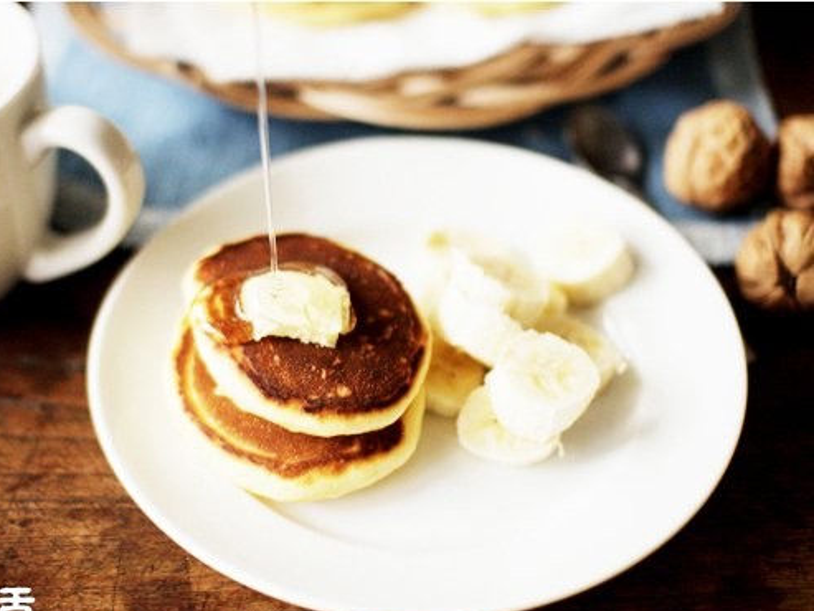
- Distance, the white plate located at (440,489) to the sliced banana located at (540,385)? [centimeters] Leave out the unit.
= 4.9
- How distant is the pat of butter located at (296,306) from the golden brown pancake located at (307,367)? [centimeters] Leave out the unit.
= 2.1
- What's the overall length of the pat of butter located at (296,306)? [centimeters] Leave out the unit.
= 3.8
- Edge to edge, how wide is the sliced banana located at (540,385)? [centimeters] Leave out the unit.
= 3.4
